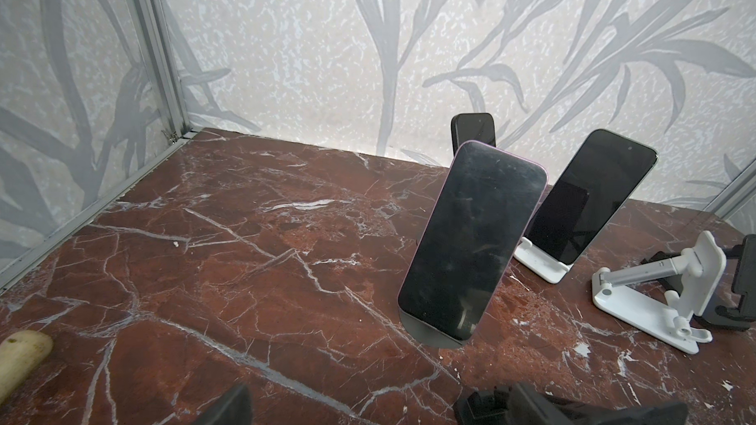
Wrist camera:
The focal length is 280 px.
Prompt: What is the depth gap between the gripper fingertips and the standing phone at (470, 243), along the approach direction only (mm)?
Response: about 138 mm

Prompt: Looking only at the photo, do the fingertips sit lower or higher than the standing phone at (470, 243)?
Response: lower

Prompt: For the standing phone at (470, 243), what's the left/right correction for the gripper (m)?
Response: 0.073 m right

